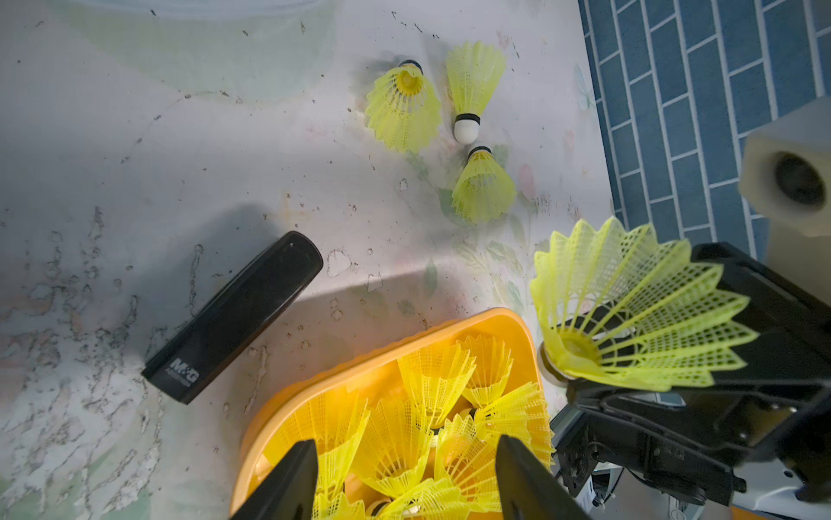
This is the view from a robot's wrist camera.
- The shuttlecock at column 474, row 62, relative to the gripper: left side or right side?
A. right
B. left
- A.
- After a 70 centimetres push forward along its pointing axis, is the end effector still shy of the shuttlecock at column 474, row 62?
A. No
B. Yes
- A.
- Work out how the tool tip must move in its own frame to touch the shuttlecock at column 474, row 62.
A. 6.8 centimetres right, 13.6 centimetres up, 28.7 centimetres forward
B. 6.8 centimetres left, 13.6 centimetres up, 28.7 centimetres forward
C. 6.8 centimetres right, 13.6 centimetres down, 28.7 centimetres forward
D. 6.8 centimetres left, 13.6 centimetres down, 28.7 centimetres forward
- A.
